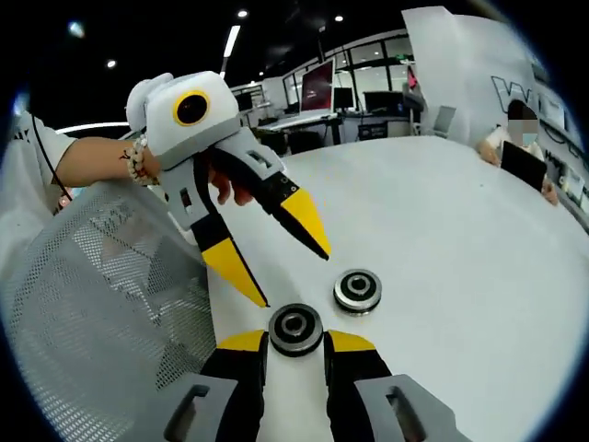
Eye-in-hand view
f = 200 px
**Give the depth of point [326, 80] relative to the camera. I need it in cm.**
About 56 centimeters from the camera.

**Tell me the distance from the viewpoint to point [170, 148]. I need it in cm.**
The camera is 11 centimeters from point [170, 148].

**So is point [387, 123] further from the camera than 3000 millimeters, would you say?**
Nope

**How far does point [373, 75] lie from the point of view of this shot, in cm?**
The camera is 254 centimeters from point [373, 75].

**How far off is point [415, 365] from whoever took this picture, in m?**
Its depth is about 0.11 meters.

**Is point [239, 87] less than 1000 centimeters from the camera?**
Yep

